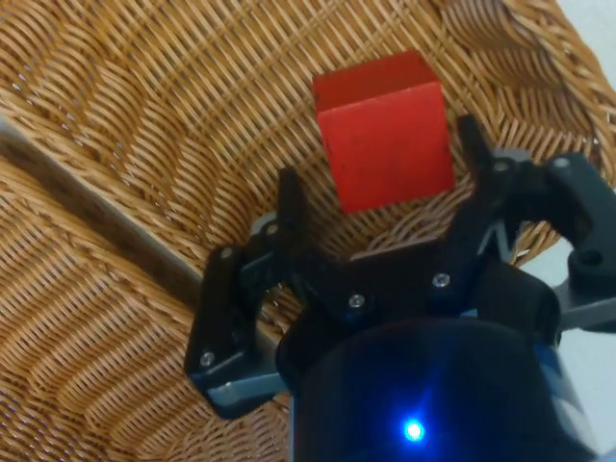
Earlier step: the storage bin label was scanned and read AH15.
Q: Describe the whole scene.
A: A black two-fingered gripper with a glowing blue light reaches over a tan wicker basket that holds a red cube. Another wicker basket sits beside it on the left, and a pale surface shows at the right edge.
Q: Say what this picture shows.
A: A black robot gripper is held over a wicker basket with a red cube in it.
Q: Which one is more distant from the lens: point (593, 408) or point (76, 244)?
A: Of point (593, 408) and point (76, 244), the one sitting further away is point (593, 408).
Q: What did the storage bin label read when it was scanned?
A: AH15
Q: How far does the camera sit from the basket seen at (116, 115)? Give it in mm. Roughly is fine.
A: The depth of the basket seen at (116, 115) is 266 mm.
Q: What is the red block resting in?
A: A woven wicker basket
